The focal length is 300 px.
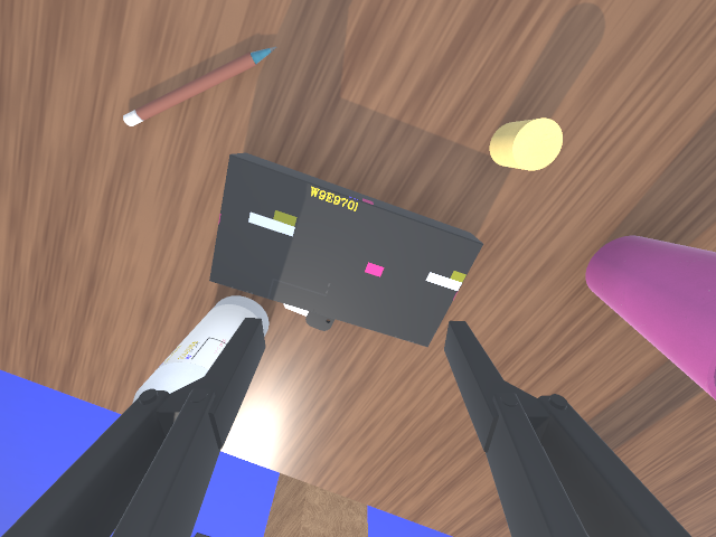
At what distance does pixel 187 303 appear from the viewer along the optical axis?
26.4 centimetres

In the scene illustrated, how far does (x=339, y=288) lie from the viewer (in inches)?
8.73

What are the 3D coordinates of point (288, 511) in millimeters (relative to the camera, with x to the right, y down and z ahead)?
(-264, 918, 1119)

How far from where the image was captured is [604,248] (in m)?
0.232

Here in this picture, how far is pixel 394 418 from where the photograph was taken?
31.5 cm

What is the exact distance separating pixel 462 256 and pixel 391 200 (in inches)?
2.63

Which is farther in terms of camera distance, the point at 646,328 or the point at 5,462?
the point at 5,462

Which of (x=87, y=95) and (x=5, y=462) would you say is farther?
(x=5, y=462)

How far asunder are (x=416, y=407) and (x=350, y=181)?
0.236m

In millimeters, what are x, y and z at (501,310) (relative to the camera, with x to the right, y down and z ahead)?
(126, 37, 260)

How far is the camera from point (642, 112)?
7.82 inches

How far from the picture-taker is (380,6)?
0.180 metres

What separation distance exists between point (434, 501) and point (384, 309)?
0.996 feet

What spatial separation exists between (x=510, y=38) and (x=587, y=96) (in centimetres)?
6.5

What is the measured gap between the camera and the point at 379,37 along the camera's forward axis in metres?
0.186

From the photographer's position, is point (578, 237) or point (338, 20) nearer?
point (338, 20)

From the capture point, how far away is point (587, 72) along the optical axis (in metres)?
0.190

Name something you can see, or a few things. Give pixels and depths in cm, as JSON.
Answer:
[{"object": "box", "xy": [337, 251], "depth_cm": 21.0}, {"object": "cup", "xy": [663, 299], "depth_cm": 17.4}, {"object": "cylinder", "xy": [527, 143], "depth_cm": 17.5}, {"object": "key", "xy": [313, 318], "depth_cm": 26.4}, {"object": "pen", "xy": [196, 86], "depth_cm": 19.2}]
